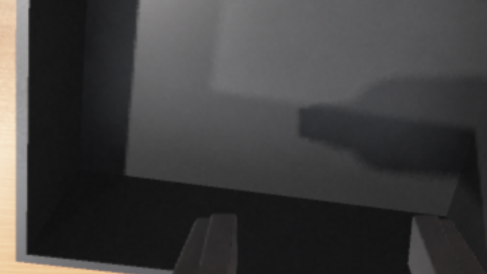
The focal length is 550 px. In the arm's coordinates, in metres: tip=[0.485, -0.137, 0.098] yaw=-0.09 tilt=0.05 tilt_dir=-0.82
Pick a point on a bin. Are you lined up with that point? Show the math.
Bin: pixel (283, 87)
Spot straight below the gripper: (303, 113)
Error right in the image ≈ -0.007 m
Error up in the image ≈ 0.010 m
Image right, in the arm's axes = (cos(yaw), sin(yaw)) = (cos(-0.09), sin(-0.09)) = (0.996, -0.090)
Image up, in the arm's axes = (-sin(yaw), cos(yaw)) = (0.090, 0.996)
Move = error right × image right + error up × image up = -0.007 × (0.996, -0.090) + 0.010 × (0.090, 0.996) = (-0.006, 0.011) m
Goal = tip + move = (0.485, -0.137) + (-0.006, 0.011) = (0.479, -0.126) m
Length of the move = √((-0.006)² + 0.011²) = 0.013 m
Lined up (within 0.02 m)? 0.013 < 0.02, so yes
